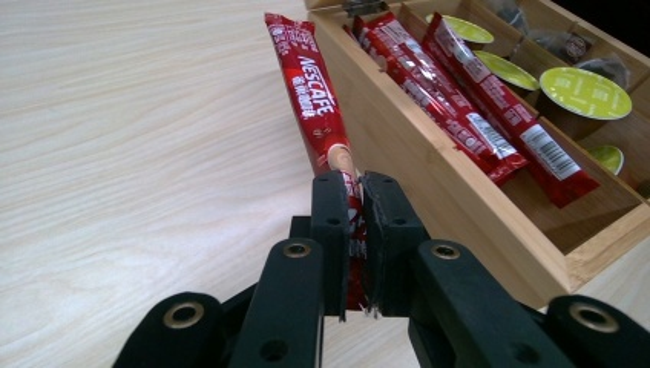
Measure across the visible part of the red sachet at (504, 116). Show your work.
Real size ≈ 14.9 cm
Edges: (426, 32), (579, 197)
Size in the image = √((579 − 426)² + (197 − 32)²) = 225 px
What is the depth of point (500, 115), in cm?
20.3
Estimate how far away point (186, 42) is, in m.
0.325
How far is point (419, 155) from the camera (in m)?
0.185
